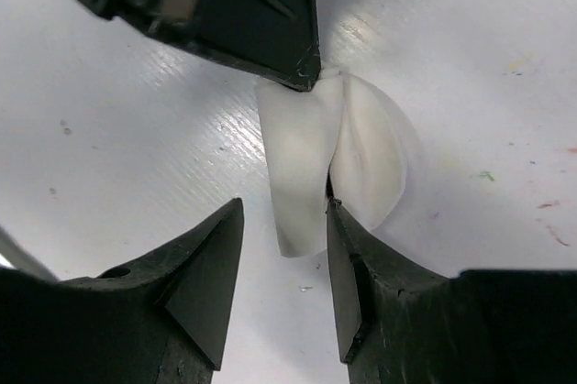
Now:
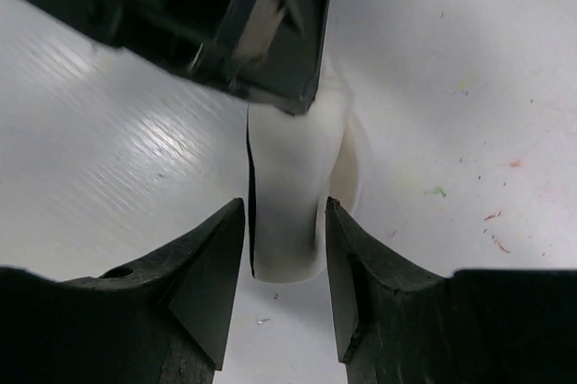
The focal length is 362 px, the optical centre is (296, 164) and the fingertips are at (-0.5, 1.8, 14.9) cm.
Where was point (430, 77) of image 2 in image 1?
[478, 58]
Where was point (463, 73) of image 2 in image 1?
[515, 53]
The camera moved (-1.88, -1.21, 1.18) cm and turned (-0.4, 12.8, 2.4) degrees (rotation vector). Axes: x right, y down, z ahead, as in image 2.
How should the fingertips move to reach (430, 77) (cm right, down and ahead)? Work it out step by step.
Match in image 1: (478, 58)
Lens distortion: small
Without the rotation = (478, 58) rotated by (0.4, -12.8, -2.4) degrees = (382, 58)
Shift in x = 382 - 430 = -48 px
Pixels from centre = 382 - 296 = 86 px
Depth = (focal length * move right - pixels from centre * move ahead) / shift = (362 * (-1.88) - 86 * 1.18) / (-48) = (-680.56 - 101.48) / (-48) = -782.04 / (-48) = 16.3 cm
Right of the camera = (x - centre x) * depth / focal length = (430 - 296) * 16.3 / 362 = 6.0 cm
Down from the camera = (y - centre y) * depth / focal length = (77 - 164) * 16.3 / 362 = -3.9 cm
Offset = (right, down, depth) - fingertips = (6.0, -3.9, 16.3) - (-0.5, 1.8, 14.9) = (6.5, -5.7, 1.4) cm
Would the fingertips close on that exact spot? no
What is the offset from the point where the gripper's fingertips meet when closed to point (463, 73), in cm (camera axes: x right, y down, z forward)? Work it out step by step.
Match in image 1: (515, 53)
Lens distortion: small
Without the rotation = (515, 53) rotated by (0.4, -12.8, -2.4) degrees = (412, 55)
Shift in x = 412 - 463 = -51 px
Pixels from centre = 412 - 296 = 116 px
Depth = (focal length * move right - pixels from centre * move ahead) / shift = (362 * (-1.88) - 116 * 1.18) / (-51) = (-680.56 - 136.88) / (-51) = -817.44 / (-51) = 16.0 cm
Right of the camera = (x - centre x) * depth / focal length = (463 - 296) * 16.0 / 362 = 7.4 cm
Down from the camera = (y - centre y) * depth / focal length = (73 - 164) * 16.0 / 362 = -4.0 cm
Offset = (right, down, depth) - fingertips = (7.4, -4.0, 16.0) - (-0.5, 1.8, 14.9) = (7.9, -5.8, 1.1) cm
Would the fingertips close on that exact spot? no
